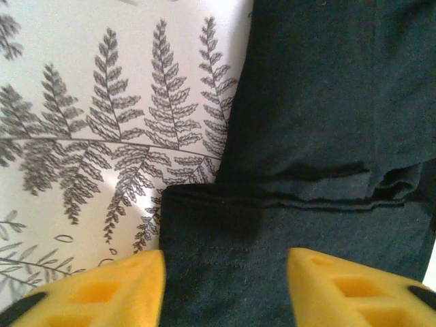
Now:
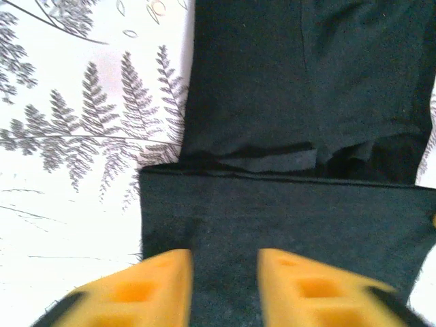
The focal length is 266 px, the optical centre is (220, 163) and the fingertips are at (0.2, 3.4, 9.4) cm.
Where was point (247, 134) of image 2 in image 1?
[303, 150]
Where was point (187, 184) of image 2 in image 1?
[223, 215]
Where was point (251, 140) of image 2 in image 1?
[305, 158]
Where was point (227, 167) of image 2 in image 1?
[275, 193]
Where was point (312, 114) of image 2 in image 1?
[370, 129]
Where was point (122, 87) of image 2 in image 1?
[152, 72]
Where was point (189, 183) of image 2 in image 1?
[226, 214]
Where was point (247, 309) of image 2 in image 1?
out of view
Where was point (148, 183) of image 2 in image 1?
[174, 211]
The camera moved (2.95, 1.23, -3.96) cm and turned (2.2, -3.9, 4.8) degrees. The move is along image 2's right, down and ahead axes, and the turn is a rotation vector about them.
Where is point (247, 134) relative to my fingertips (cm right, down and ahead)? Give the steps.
Match in image 1: (303, 150)
Lens distortion: small
Corrected for the turn = (303, 150) rotated by (-2.2, 3.9, -4.8) degrees = (322, 152)
Shift in x = 322 − 247 = 75 px
Pixels from centre = 322 − 220 = 102 px
Depth = (focal length × move right − pixels from centre × move ahead) / shift = (266 × 2.95 − 102 × (-3.96)) / 75 = (784.7 − (-403.92)) / 75 = 1188.62 / 75 = 15.8 cm
Right of the camera = (x − centre x) × depth / focal length = (247 − 220) × 15.8 / 266 = 1.6 cm
Down from the camera = (y − centre y) × depth / focal length = (134 − 163) × 15.8 / 266 = -1.7 cm
Offset = (right, down, depth) − fingertips = (1.6, -1.7, 15.8) − (0.2, 3.4, 9.4) = (1.4, -5.1, 6.4) cm
Between the fingers? no
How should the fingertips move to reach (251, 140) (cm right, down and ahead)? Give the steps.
Match in image 1: (305, 158)
Lens distortion: small
Corrected for the turn = (305, 158) rotated by (-2.2, 3.9, -4.8) degrees = (325, 160)
Shift in x = 325 − 251 = 74 px
Pixels from centre = 325 − 220 = 105 px
Depth = (focal length × move right − pixels from centre × move ahead) / shift = (266 × 2.95 − 105 × (-3.96)) / 74 = (784.7 − (-415.8)) / 74 = 1200.5 / 74 = 16.2 cm
Right of the camera = (x − centre x) × depth / focal length = (251 − 220) × 16.2 / 266 = 1.9 cm
Down from the camera = (y − centre y) × depth / focal length = (140 − 163) × 16.2 / 266 = -1.4 cm
Offset = (right, down, depth) − fingertips = (1.9, -1.4, 16.2) − (0.2, 3.4, 9.4) = (1.7, -4.8, 6.8) cm
Between the fingers? no
